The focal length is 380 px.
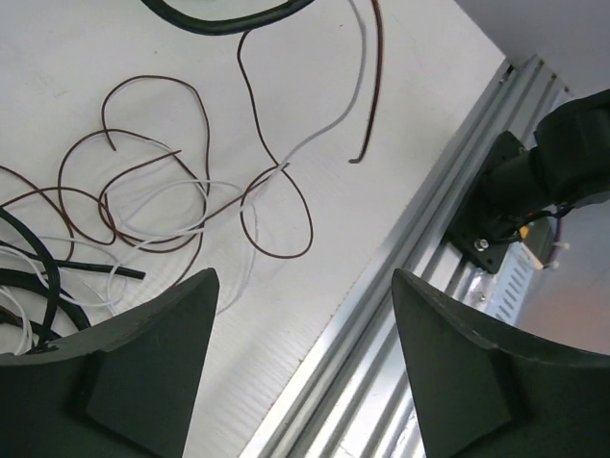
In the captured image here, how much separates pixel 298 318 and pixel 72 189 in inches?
7.42

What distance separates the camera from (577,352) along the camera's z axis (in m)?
0.069

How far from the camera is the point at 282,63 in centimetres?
37.5

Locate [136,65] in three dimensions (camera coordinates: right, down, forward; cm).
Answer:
(-13.9, -13.4, 31.0)

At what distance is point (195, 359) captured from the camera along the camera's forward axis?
4.86 inches

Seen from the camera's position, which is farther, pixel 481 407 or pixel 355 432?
pixel 355 432

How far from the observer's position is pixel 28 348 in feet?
0.725

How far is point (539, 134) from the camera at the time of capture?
13.81 inches

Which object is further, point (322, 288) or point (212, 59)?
point (212, 59)

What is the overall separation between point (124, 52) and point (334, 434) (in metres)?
0.345

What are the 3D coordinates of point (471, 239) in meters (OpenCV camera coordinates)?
(0.175, 0.011, 0.393)

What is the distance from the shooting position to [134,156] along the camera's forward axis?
0.937 ft

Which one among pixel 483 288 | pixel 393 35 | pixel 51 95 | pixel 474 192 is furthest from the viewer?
pixel 393 35

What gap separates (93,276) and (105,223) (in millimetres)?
38

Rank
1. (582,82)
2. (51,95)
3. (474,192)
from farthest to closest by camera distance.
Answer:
1. (582,82)
2. (474,192)
3. (51,95)

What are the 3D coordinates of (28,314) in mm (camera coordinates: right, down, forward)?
(-169, 52, 228)

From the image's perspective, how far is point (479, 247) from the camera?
0.390m

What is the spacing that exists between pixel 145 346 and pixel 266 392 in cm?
20.6

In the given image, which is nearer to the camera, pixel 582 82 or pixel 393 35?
pixel 393 35

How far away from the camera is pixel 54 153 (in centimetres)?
26.3

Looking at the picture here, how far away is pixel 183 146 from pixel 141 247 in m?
0.090

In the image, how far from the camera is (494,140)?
47.4cm

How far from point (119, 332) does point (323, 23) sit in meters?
0.421
